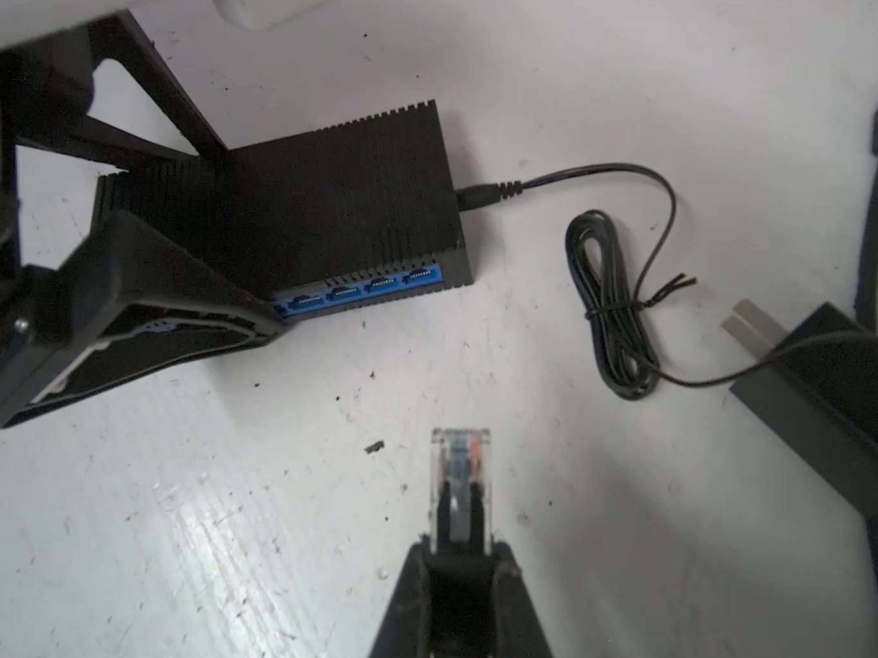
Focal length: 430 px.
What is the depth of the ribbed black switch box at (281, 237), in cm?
16.3
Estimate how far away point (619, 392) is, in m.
0.147
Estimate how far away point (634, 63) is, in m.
0.207
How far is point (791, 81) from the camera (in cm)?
19.5
